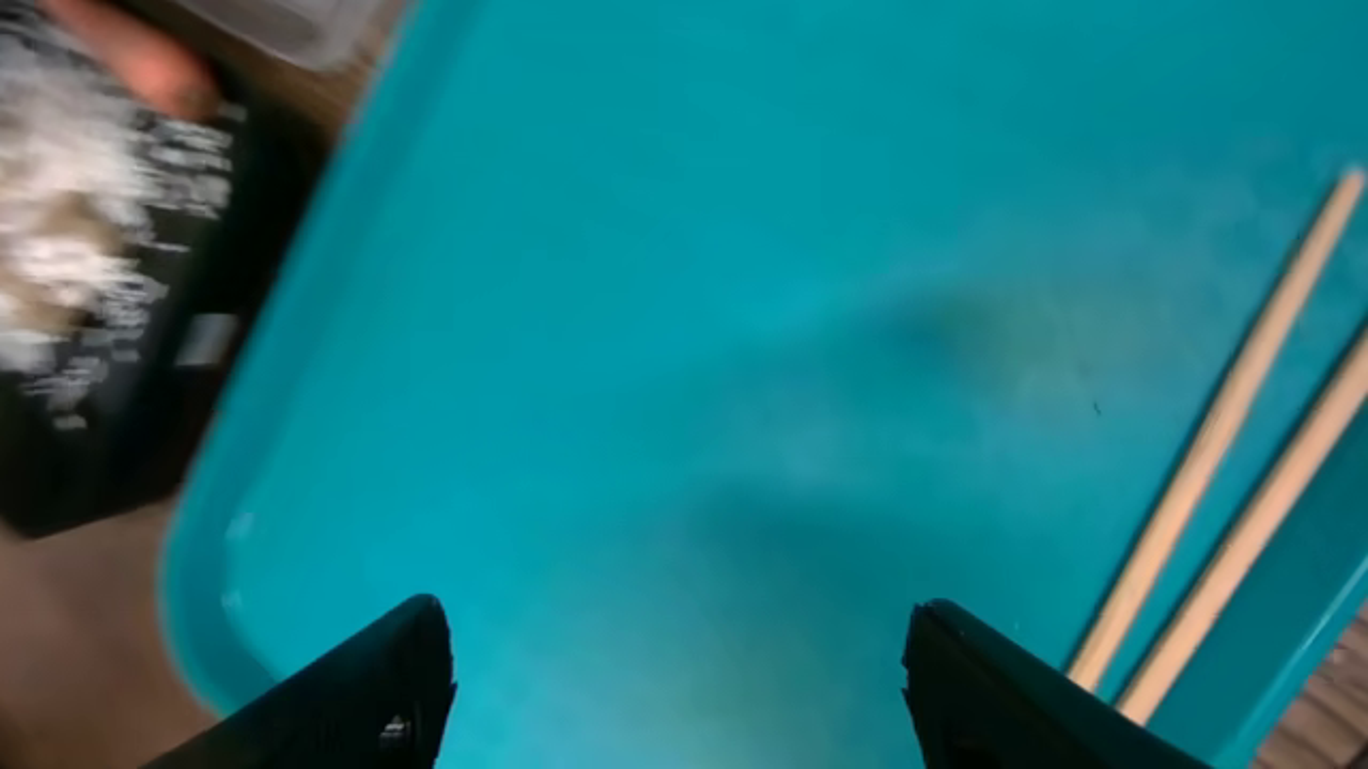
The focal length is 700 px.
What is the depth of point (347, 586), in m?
0.246
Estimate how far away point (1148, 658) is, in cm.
16.8
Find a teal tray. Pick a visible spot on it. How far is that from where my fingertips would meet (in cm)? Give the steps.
Where the fingertips would meet: pixel (676, 635), depth ≈ 9.5 cm
Teal tray: pixel (776, 280), depth ≈ 20.2 cm
Ahead = object depth − fingertip depth = 20.2 − 9.5 = 10.7 cm
Right of the fingertips ≈ 2.9 cm
Down from the fingertips ≈ -6.4 cm
Total distance = √(ahead² + right² + down²) = √(10.7² + 2.9² + (-6.4)²) = 12.8 cm
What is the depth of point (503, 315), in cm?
23.0
